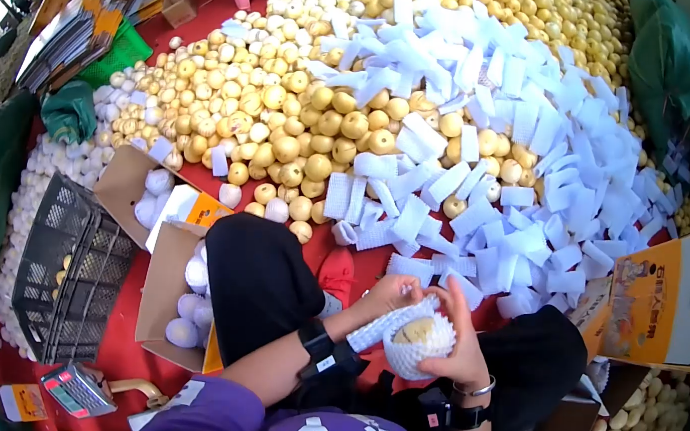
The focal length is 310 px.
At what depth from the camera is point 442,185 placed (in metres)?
0.759

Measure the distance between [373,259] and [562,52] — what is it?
0.968 meters

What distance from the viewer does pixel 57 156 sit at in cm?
99.7

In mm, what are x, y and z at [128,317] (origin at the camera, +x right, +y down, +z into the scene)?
(-738, 369, 831)

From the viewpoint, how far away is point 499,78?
27.88 inches

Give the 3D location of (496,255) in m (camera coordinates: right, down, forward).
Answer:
(0.384, 0.106, 0.709)

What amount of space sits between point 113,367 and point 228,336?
0.819 m

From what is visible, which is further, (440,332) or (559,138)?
(559,138)

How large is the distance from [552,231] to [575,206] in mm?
101

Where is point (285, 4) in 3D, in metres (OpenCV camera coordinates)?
(-0.239, -0.867, 1.037)

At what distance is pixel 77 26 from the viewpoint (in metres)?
0.734

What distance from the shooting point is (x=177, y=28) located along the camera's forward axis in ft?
4.221

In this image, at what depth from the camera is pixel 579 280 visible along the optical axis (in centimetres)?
65.2

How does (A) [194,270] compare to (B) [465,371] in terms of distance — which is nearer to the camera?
(B) [465,371]

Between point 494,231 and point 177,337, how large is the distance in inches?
32.55

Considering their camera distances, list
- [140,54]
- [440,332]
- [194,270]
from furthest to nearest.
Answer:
[140,54]
[194,270]
[440,332]

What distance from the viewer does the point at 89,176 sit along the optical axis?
3.157ft

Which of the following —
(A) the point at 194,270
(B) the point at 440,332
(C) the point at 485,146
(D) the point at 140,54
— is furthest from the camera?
(D) the point at 140,54

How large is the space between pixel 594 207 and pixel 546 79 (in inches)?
15.40

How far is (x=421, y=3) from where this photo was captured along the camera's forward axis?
79.5 cm

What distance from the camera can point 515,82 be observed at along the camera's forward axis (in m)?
0.685

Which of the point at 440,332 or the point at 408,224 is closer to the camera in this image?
the point at 440,332

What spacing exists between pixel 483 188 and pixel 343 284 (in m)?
0.435
